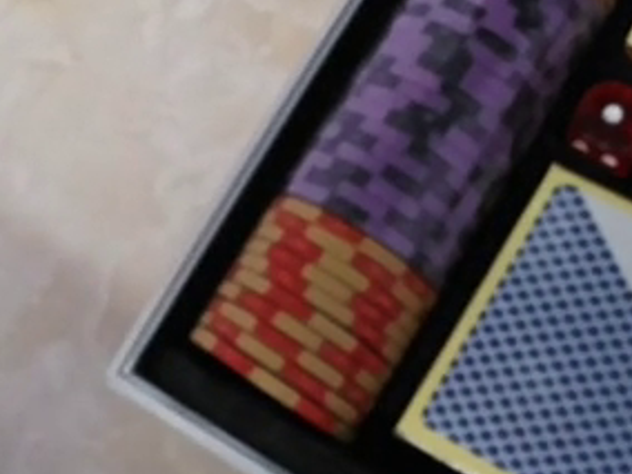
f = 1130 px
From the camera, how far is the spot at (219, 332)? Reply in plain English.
Roughly 21.8 centimeters.

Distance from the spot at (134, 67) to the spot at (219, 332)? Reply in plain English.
Around 10.2 centimeters, point to point.

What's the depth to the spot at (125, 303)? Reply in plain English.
Its depth is about 27.2 centimeters.

